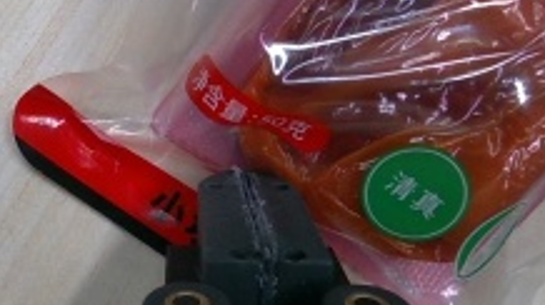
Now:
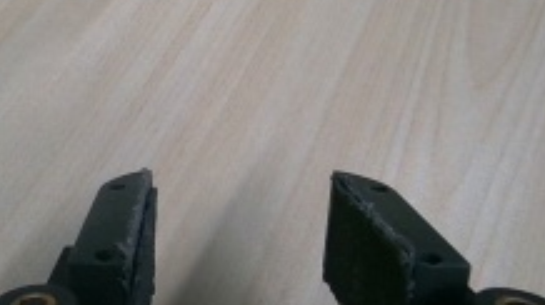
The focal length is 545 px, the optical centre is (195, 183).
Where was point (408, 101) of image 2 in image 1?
hidden
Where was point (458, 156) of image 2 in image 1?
hidden
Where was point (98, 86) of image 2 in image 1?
out of view
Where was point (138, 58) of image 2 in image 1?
[9, 41]
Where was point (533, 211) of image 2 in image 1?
hidden
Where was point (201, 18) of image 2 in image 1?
out of view
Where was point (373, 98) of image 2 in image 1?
hidden
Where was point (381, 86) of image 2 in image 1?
hidden
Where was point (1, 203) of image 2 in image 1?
out of view
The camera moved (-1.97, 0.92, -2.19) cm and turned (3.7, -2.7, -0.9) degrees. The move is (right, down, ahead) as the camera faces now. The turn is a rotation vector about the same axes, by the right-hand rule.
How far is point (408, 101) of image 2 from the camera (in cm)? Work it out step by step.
Same point in image 1: hidden, so can't triangulate
Depth ≈ 15.3 cm
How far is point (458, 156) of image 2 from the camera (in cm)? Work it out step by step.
Same point in image 1: hidden, so can't triangulate
Depth ≈ 14.9 cm
